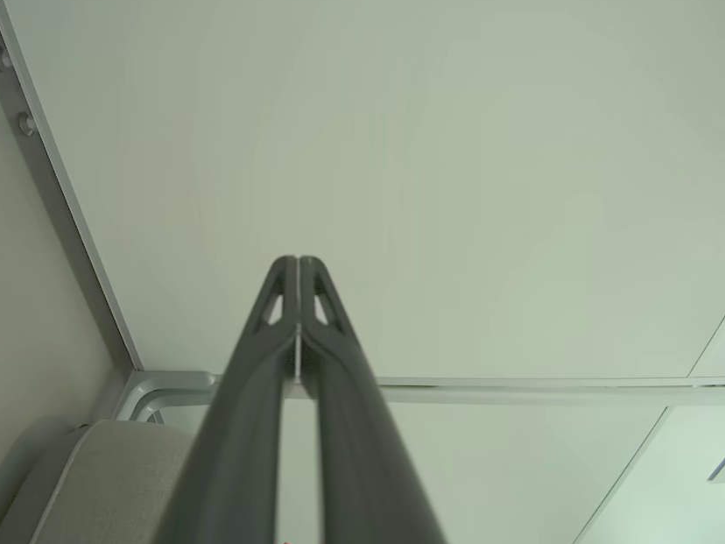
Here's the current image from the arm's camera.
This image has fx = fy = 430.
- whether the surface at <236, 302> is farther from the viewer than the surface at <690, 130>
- Yes.
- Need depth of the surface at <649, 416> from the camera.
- ~36.9 in.
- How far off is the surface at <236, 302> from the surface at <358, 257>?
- ~9.5 in.
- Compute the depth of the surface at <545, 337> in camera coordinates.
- ~32.2 in.
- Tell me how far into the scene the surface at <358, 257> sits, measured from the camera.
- ~28.1 in.
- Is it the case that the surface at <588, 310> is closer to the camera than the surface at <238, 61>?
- No.
